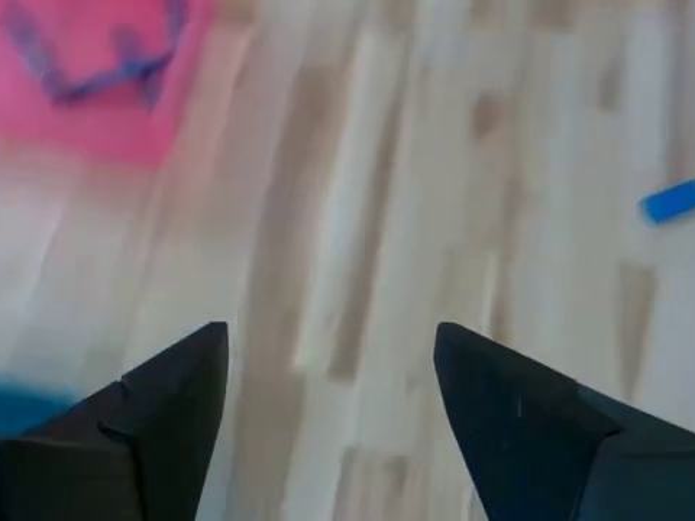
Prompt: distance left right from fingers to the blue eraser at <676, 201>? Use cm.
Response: right 28.8

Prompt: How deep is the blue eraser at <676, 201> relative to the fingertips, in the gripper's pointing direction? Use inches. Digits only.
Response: 10.5

